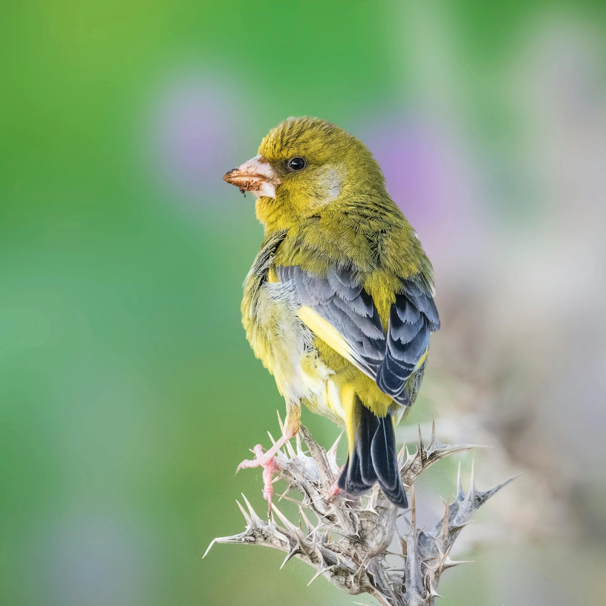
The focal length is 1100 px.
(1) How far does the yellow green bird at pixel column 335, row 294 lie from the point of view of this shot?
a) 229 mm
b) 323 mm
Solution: b
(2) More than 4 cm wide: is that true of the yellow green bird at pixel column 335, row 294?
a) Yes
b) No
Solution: a
